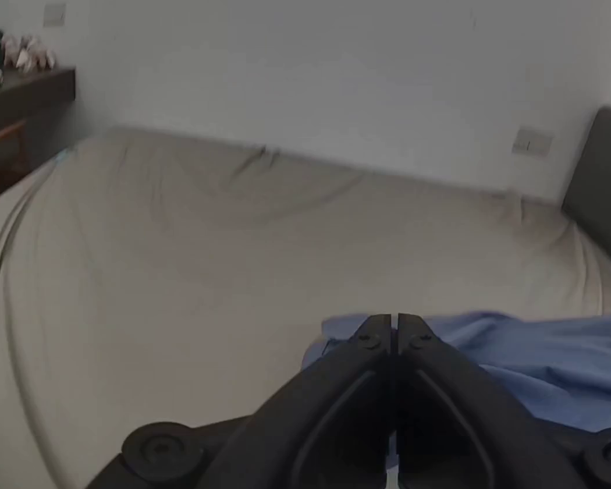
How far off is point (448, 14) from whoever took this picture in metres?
0.826 m
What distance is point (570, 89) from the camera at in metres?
0.858 m
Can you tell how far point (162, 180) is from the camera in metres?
0.951 m
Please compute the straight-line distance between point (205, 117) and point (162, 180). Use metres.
0.382 m
